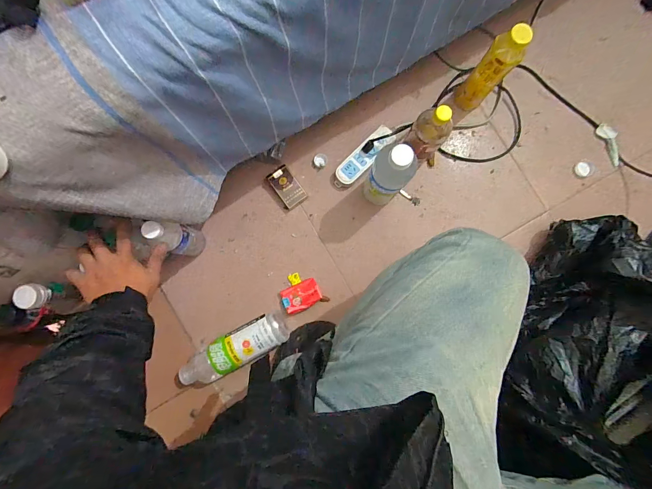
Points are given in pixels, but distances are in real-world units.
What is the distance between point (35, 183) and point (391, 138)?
636 millimetres

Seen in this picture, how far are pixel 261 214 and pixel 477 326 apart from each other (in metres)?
0.520

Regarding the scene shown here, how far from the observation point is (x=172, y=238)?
0.585m

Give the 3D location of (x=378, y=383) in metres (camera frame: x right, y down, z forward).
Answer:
(0.063, 0.166, 0.386)

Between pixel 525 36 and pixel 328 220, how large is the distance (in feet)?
1.625

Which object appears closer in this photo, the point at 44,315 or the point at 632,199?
the point at 44,315

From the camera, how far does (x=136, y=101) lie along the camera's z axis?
36.1 centimetres

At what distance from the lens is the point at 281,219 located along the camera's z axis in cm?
75.4

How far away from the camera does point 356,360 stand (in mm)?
417

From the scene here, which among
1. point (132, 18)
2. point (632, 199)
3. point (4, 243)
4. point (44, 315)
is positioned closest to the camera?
point (132, 18)

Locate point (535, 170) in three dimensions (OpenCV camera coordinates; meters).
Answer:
(0.486, -0.172, 0.751)

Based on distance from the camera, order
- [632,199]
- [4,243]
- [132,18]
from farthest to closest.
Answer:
[632,199] → [4,243] → [132,18]

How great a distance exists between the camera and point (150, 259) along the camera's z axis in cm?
55.1

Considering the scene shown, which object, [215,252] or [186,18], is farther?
[215,252]

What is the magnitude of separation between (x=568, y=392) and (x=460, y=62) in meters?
0.722

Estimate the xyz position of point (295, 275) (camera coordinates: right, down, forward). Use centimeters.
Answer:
(-7.0, 7.1, 75.1)

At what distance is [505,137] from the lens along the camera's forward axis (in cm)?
75.0

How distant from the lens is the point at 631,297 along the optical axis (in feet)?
1.890

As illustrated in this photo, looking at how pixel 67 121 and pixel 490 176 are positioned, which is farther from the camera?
pixel 490 176

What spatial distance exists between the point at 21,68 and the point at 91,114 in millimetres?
73

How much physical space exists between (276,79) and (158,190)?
24.3cm

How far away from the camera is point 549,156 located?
0.747 metres

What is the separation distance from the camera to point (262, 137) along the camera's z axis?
0.581 m
